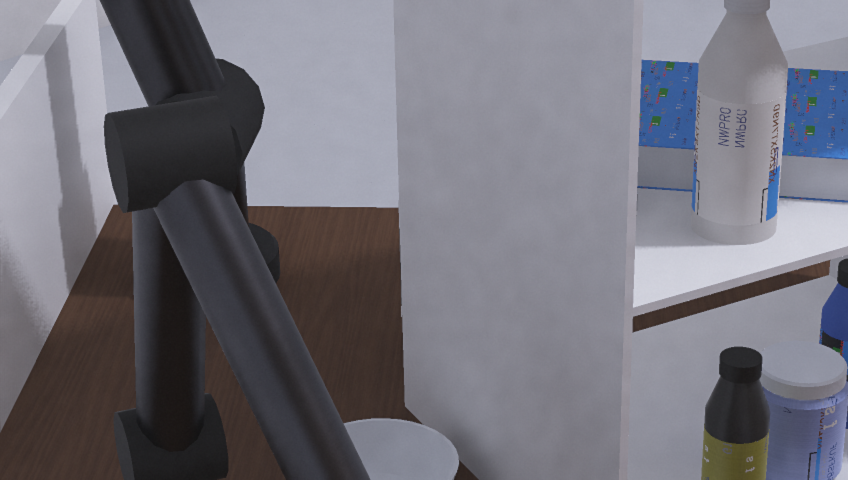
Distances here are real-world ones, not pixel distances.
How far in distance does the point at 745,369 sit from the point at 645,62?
11.74 inches

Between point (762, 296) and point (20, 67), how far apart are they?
693mm

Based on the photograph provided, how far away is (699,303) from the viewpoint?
171.2 centimetres

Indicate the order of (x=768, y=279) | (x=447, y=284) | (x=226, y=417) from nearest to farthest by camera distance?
(x=447, y=284)
(x=226, y=417)
(x=768, y=279)

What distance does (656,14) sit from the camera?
14.044 ft

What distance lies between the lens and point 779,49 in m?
1.240

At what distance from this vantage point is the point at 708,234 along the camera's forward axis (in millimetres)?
1287

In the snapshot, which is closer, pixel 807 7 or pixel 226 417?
pixel 226 417

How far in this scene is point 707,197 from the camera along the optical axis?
4.188 ft

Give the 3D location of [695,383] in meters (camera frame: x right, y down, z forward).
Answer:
(0.228, 0.120, 1.573)

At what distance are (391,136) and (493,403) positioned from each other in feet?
7.555

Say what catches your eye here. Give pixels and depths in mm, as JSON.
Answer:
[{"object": "bottle", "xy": [736, 420], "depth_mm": 1327}]

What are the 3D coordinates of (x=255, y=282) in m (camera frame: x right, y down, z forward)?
(-0.100, 0.025, 1.117)

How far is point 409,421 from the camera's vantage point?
147.4 cm

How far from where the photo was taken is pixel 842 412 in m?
1.409

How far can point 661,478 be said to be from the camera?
144.8 centimetres

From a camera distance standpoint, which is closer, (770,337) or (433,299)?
(433,299)

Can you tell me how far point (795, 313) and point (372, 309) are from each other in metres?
0.381
